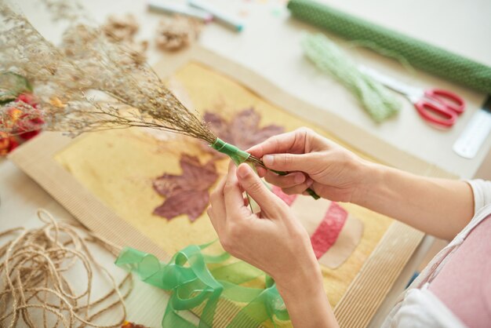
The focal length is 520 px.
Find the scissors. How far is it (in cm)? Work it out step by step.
Position in the image: (424, 100)
Endpoints: (358, 67), (458, 115)
Span in the image = sqrt((458 - 358)**2 + (115 - 67)**2) = 111 px
Real span ~ 16.0 cm
Distance from the camera = focal length * real span / span in the image = 520 * 16.0 / 111 = 75.0 cm
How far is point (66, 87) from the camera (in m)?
0.48
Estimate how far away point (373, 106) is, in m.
0.74
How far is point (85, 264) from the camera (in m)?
0.60
